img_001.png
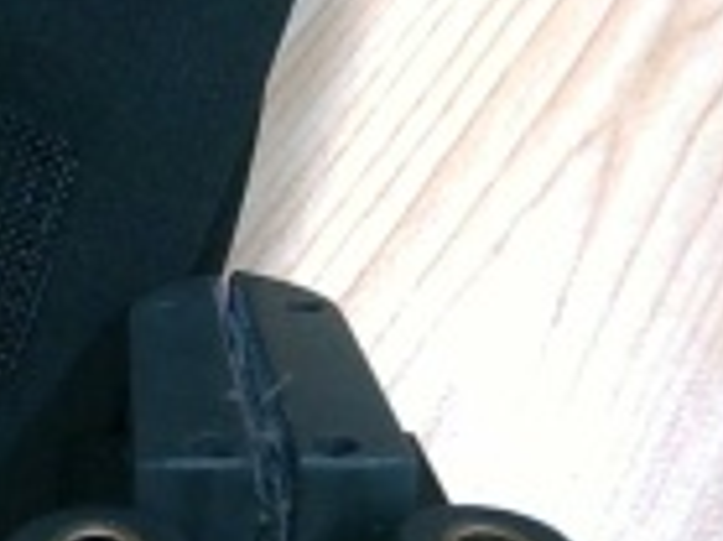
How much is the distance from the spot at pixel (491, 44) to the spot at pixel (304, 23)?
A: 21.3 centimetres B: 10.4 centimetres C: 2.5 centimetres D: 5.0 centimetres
C
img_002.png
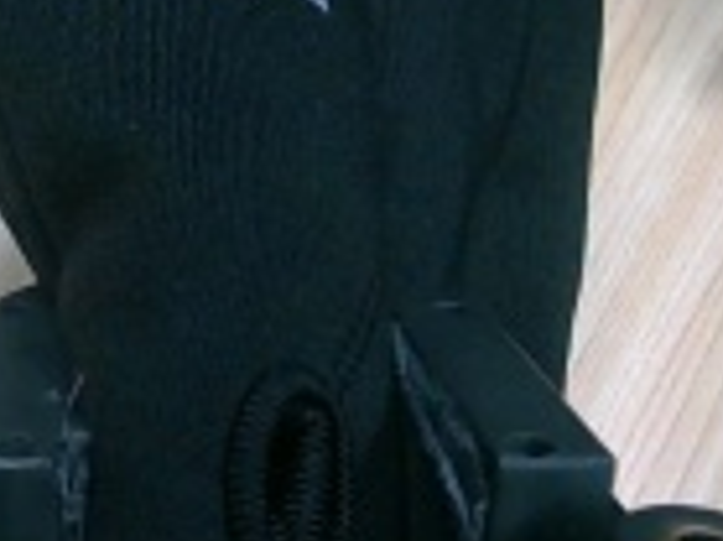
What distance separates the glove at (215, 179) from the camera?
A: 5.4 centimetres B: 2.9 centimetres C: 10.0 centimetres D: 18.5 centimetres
C
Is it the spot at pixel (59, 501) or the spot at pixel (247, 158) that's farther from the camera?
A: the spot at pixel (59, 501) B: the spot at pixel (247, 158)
B
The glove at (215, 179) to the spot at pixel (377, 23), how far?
3.0 centimetres
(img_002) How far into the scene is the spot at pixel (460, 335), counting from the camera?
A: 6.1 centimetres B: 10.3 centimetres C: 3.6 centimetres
B
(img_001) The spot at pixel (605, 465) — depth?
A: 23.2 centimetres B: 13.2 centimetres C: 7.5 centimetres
B
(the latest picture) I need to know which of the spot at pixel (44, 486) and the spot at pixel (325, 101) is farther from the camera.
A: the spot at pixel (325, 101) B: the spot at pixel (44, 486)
A
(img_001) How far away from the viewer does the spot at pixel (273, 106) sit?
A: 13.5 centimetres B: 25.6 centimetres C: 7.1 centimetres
A
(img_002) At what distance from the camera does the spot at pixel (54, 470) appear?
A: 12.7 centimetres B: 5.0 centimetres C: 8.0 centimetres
C
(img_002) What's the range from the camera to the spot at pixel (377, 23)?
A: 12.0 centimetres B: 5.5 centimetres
A
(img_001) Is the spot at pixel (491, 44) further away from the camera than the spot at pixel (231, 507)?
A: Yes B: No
A
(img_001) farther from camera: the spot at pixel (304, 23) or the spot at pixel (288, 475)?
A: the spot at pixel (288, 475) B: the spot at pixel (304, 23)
B
